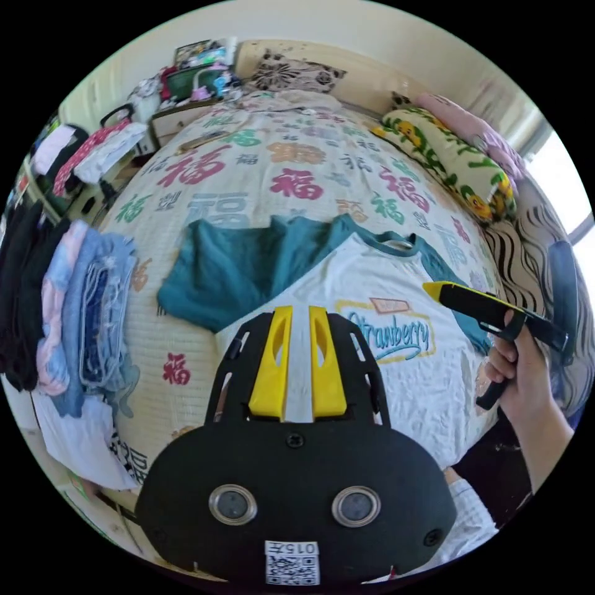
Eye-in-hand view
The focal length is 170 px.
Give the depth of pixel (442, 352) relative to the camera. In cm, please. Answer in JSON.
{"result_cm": 26.7}
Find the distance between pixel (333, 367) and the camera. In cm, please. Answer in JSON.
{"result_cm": 7.7}
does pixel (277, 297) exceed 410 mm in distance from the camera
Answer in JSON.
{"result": false}
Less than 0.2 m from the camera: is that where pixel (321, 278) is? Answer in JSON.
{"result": false}
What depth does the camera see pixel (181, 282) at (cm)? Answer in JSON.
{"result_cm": 22.7}
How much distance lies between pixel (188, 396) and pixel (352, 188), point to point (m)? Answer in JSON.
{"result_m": 0.524}
